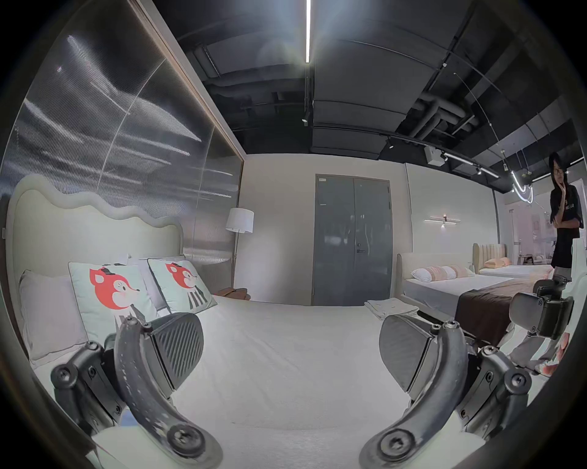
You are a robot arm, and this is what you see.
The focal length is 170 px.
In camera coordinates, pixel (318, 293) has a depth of 2.81m.
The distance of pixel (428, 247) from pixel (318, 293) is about 2.34m.
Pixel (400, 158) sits 2.99m from the camera.
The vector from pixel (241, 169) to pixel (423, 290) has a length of 3.69m.
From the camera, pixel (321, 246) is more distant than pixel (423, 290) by 0.97m.
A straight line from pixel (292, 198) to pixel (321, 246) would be 0.98m long.
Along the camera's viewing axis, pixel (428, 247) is 2.74m out.
